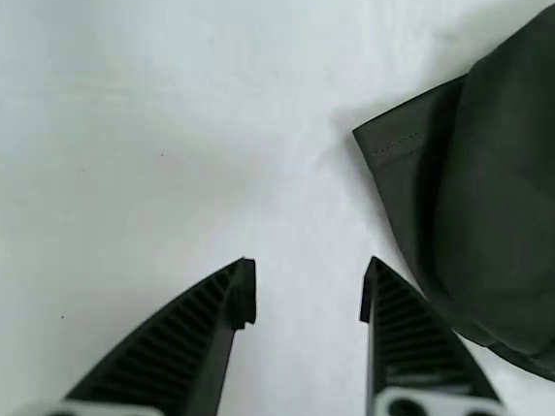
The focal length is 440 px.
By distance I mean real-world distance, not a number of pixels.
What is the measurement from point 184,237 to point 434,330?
0.14 meters

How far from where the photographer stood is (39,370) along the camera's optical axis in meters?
0.23

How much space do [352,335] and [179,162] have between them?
0.11 meters

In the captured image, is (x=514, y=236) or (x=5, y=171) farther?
(x=5, y=171)

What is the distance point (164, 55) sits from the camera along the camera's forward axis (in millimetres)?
206

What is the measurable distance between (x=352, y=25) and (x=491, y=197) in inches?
3.60

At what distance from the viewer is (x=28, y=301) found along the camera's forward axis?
23.2 cm

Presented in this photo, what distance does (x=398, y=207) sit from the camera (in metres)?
0.17

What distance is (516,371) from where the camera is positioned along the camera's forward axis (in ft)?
0.58

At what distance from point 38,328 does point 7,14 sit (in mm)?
164

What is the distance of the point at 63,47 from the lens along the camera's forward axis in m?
0.22

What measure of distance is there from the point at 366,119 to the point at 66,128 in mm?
148

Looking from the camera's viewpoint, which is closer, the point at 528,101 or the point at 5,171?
the point at 528,101

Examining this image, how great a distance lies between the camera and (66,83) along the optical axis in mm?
219

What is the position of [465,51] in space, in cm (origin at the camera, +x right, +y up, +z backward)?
(7.5, 6.2, -17.5)

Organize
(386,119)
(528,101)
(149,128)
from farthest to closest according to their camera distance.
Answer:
(149,128), (386,119), (528,101)

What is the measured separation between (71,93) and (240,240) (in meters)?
0.11

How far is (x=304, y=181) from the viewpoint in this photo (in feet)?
0.64

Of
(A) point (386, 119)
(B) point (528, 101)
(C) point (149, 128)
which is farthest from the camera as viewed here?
(C) point (149, 128)

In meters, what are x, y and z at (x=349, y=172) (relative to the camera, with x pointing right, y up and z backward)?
(0.031, 0.015, -0.189)

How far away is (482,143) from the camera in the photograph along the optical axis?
14.8cm

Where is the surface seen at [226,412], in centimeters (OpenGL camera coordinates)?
(-2.4, -9.8, -20.9)

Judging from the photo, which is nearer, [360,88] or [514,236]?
[514,236]
